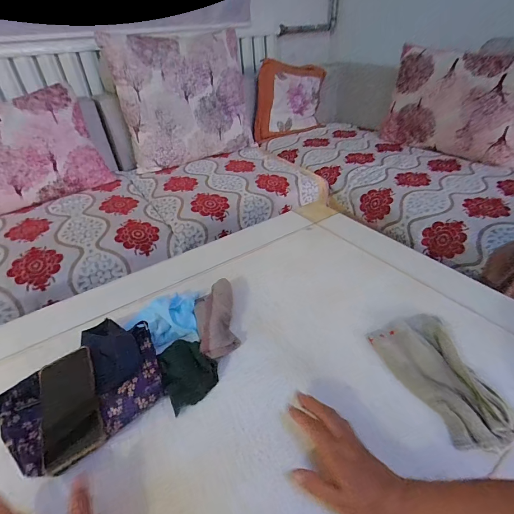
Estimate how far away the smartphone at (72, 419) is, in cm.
46.2
